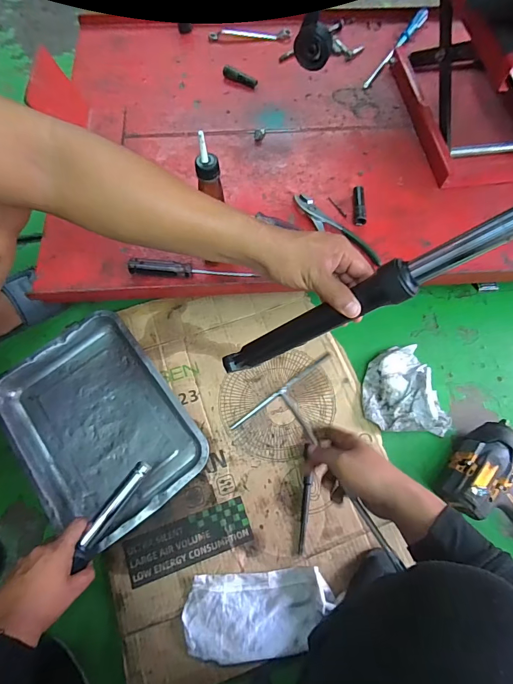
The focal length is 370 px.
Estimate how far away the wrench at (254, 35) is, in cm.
85.5
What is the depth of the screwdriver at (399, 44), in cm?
83.7
